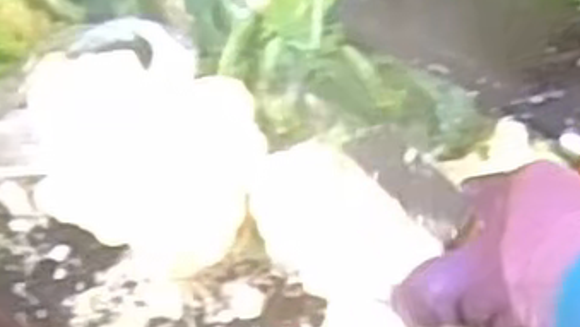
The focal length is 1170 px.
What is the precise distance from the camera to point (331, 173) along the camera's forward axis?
0.620 metres

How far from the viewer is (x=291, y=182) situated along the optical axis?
24.50 inches

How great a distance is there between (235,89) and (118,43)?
0.082m

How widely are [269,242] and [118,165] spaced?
0.319 feet

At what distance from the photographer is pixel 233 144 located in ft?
2.093

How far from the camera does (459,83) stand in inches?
26.79

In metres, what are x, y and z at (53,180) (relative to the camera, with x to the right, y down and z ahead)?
(-0.129, 0.009, 0.647)

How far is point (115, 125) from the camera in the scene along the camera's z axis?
2.153ft

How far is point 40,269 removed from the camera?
2.063ft

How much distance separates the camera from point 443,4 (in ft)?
2.328

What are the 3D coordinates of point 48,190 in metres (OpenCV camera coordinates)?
(-0.132, 0.015, 0.646)

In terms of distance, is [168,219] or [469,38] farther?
[469,38]

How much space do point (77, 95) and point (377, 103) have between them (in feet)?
0.558

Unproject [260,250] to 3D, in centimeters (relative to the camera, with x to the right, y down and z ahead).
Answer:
(-1.5, 4.6, 62.0)

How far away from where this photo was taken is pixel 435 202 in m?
0.512

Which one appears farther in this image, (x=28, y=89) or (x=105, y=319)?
(x=28, y=89)

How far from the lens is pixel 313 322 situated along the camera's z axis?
0.594 meters

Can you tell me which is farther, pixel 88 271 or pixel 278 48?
pixel 278 48

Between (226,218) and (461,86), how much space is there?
161 mm

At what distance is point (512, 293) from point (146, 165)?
268 mm

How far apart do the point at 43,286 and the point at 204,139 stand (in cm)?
11.6
